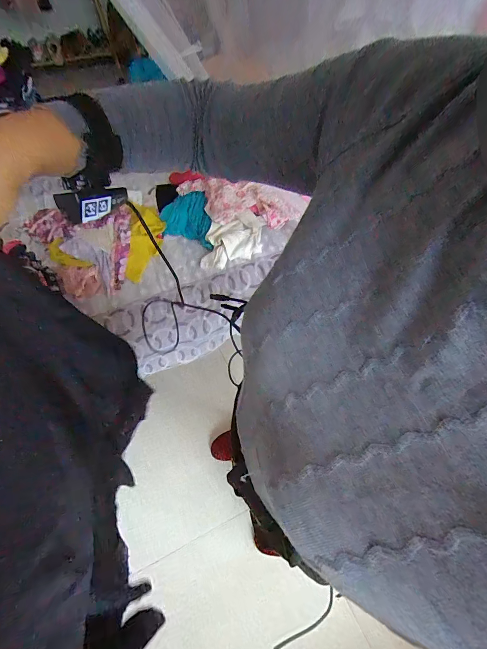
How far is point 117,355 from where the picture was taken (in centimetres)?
104.1

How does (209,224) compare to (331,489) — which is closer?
(331,489)

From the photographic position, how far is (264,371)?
0.230 m

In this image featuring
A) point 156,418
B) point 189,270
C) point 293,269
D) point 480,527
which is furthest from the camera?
point 156,418

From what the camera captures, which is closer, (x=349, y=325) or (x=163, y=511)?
(x=349, y=325)

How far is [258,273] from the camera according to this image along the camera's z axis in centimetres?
110.9

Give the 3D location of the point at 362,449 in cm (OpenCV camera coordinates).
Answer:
(6.5, 6.8, 17.5)

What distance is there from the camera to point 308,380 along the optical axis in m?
0.207

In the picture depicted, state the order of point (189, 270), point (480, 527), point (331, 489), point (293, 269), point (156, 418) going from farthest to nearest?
point (156, 418), point (189, 270), point (293, 269), point (331, 489), point (480, 527)

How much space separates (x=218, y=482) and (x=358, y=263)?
1.265 meters

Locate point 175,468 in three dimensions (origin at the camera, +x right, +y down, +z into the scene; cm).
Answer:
(-26.6, 56.5, 125.8)

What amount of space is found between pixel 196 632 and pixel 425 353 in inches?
48.52

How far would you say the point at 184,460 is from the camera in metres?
1.277

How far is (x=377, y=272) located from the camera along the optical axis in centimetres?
19.4

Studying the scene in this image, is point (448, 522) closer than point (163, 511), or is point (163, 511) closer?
point (448, 522)

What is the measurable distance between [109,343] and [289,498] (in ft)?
3.061

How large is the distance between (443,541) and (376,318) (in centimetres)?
10.9

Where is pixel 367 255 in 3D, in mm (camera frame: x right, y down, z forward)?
(78, -44, 202)

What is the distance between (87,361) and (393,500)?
1.015m

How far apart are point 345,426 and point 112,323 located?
0.922 m

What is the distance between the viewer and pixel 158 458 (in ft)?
4.115

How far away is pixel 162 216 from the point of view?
4.013ft

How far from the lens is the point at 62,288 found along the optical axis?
1.056 metres
